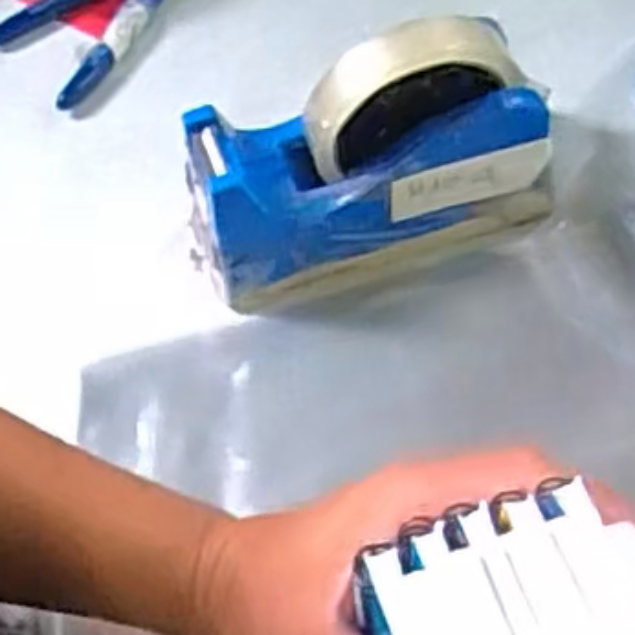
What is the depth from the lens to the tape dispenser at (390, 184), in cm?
48.0
